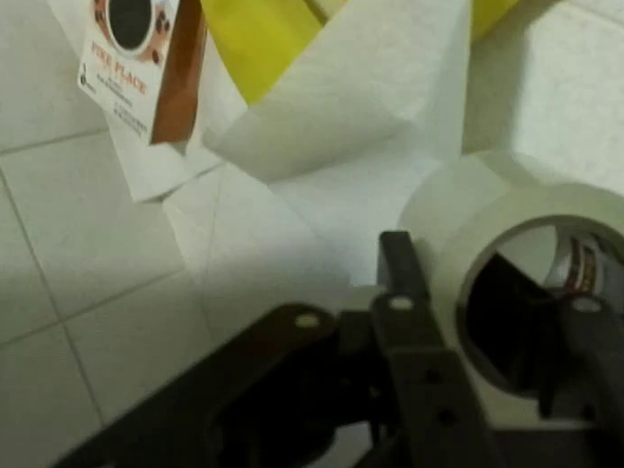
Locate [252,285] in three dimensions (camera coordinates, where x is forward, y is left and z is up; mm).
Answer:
(419, 38, -32)

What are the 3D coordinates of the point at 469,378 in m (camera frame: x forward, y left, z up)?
(0.098, -0.023, -0.021)

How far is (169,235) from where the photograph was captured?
46.4 cm

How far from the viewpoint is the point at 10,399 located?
38.0 centimetres

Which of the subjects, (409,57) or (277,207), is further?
(277,207)

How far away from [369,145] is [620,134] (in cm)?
9.2

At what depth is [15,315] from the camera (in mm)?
390

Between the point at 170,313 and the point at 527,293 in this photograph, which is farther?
the point at 170,313

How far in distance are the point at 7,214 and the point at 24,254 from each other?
0.084 feet

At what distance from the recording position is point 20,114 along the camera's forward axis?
41.2cm

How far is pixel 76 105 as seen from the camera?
1.436 ft

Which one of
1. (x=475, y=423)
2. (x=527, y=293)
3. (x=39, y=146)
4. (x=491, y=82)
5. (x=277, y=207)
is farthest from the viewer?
(x=39, y=146)

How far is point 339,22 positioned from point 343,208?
0.12 m

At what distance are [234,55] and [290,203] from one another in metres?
0.09

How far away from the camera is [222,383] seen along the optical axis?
10.3cm

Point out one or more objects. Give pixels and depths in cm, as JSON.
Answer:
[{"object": "loose sheet", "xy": [395, 66], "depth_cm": 22.7}]

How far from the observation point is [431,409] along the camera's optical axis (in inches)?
3.61

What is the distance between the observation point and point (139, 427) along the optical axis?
9.4 centimetres
